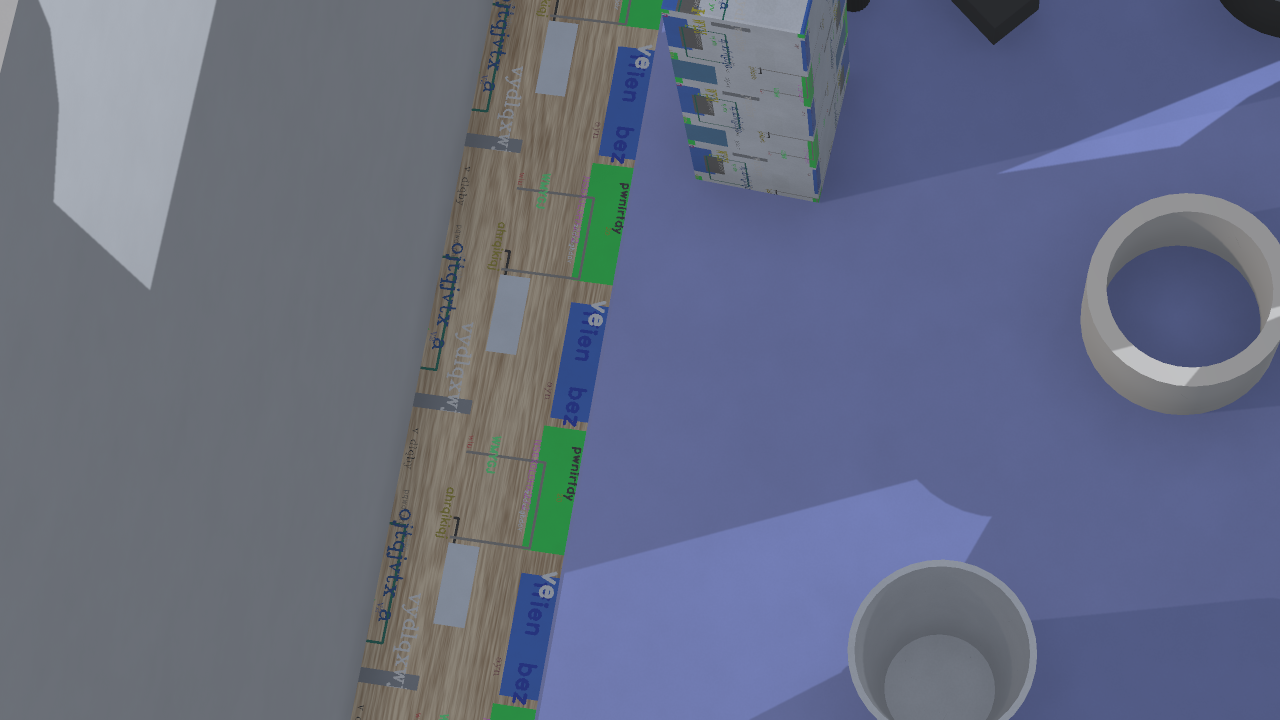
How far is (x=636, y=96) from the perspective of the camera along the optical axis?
229.2 cm

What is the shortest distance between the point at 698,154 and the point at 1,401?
35.5cm

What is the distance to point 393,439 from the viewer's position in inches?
85.73

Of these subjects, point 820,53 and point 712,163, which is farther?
point 712,163

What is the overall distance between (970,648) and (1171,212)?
22.4 centimetres

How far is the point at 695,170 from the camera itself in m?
1.350

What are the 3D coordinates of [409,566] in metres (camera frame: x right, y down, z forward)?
(-0.183, 0.164, 2.192)

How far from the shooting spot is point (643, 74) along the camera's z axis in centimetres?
229.7

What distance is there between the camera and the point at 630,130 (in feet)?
7.491

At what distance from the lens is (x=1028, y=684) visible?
46.49 inches

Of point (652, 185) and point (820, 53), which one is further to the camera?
point (652, 185)

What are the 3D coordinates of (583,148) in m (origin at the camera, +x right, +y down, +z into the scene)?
(-0.047, -0.175, 2.282)

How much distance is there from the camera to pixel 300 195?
1.808 meters

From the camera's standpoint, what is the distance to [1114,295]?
4.348 ft

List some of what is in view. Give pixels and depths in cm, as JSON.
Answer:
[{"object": "box", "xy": [760, 89], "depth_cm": 122.8}]

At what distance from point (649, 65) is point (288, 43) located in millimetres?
613

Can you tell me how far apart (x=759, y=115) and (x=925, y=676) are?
0.886ft
